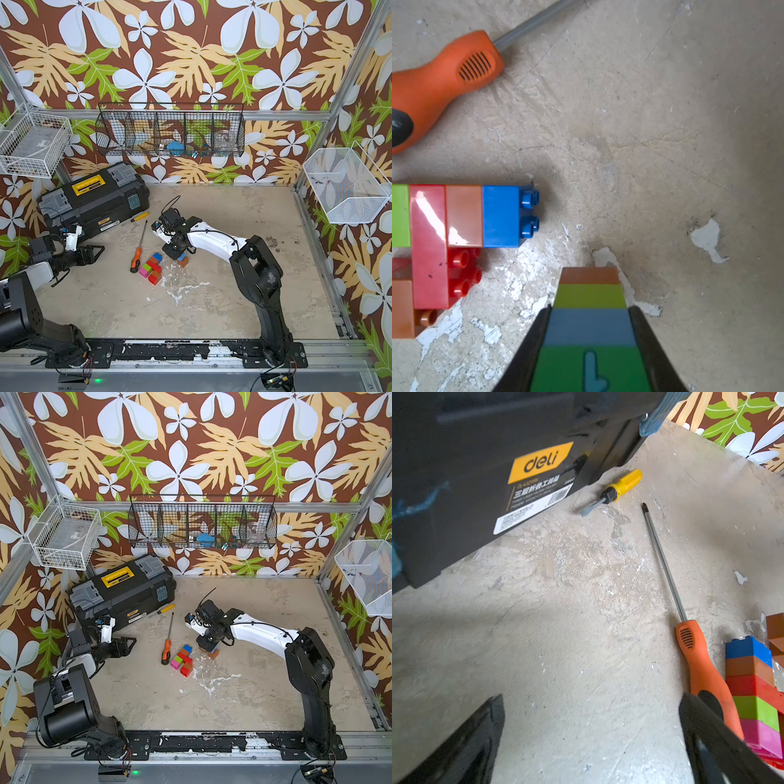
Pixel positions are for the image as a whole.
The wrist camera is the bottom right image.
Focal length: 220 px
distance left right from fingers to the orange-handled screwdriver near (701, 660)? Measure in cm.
right: 9.9cm

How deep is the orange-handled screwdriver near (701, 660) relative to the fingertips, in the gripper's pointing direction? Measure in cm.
9.0cm

